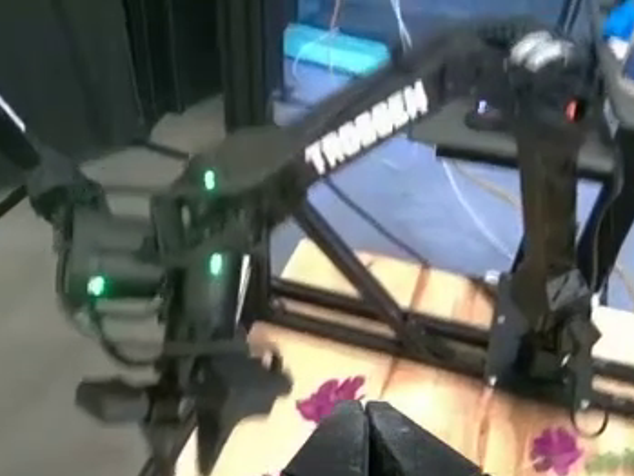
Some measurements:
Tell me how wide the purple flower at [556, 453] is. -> 46 mm
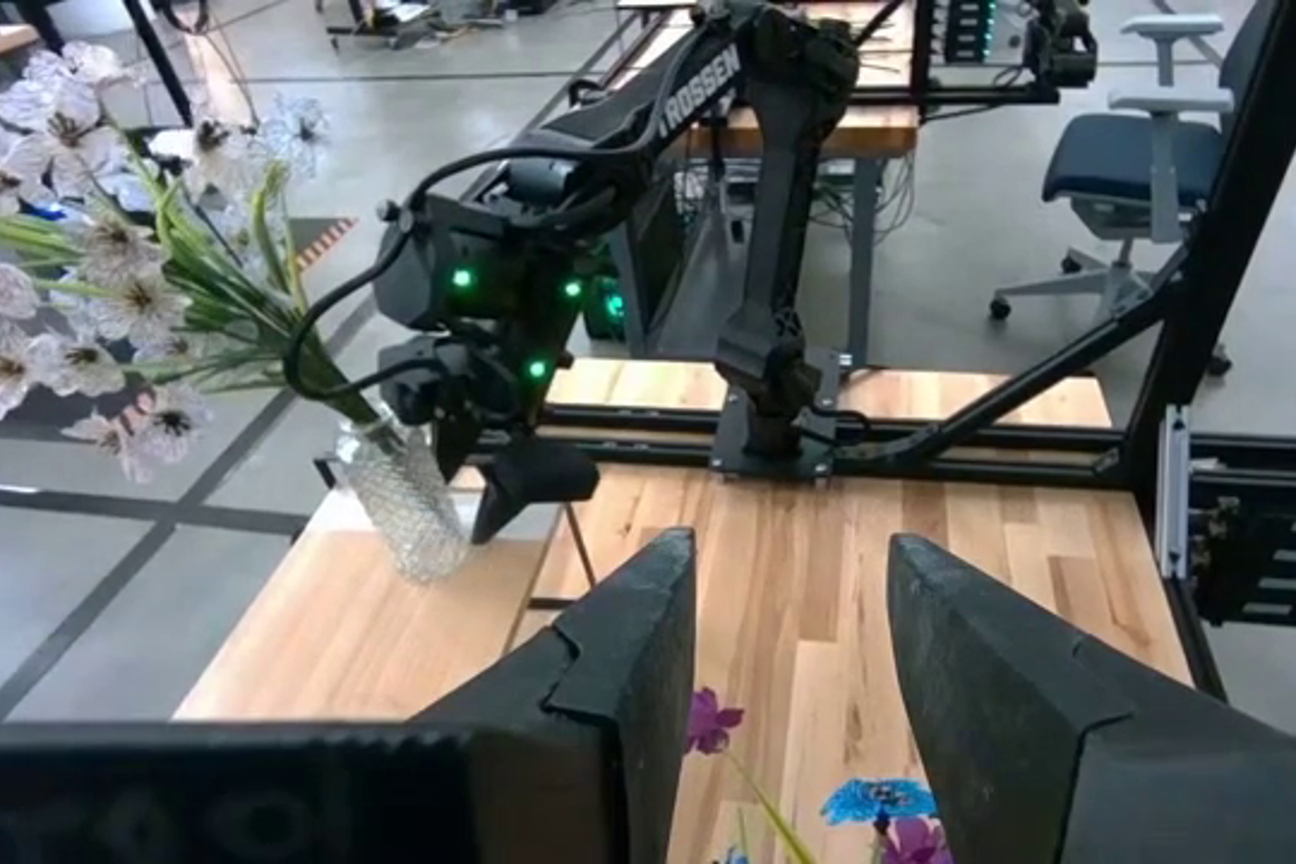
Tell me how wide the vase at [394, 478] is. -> 52 mm
